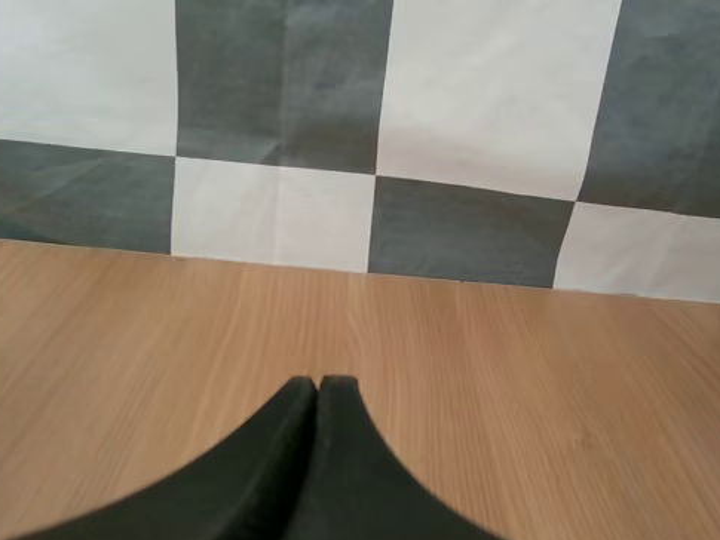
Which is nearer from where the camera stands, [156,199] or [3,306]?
[3,306]

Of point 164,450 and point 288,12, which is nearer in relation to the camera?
point 164,450

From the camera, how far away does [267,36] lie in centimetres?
41.6

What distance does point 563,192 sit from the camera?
0.44m

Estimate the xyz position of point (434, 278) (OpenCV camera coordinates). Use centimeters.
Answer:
(6.2, 0.6, 48.1)

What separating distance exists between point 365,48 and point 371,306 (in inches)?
7.55

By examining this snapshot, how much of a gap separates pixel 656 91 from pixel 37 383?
0.45 metres

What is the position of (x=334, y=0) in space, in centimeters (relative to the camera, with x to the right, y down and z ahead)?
(-1.8, -19.4, 40.4)

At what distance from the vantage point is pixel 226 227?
1.535 ft

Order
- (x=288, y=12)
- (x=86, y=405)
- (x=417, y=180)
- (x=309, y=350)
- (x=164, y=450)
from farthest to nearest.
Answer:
(x=417, y=180) → (x=288, y=12) → (x=309, y=350) → (x=86, y=405) → (x=164, y=450)

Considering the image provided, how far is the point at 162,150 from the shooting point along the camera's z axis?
44.8 centimetres

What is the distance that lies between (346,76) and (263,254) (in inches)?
6.17

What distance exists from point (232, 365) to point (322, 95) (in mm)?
209

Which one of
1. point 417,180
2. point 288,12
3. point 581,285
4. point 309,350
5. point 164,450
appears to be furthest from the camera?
point 581,285

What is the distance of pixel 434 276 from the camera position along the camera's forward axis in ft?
1.58

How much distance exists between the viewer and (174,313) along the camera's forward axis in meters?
0.40

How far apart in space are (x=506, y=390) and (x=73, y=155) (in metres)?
0.36

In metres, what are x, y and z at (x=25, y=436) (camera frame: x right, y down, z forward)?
(-0.168, 0.084, 0.300)

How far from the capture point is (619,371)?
39.5 cm

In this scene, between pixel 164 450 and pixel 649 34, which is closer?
pixel 164 450

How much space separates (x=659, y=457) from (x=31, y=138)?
1.595ft

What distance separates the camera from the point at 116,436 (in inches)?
12.05

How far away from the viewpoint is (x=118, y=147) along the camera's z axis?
17.60 inches
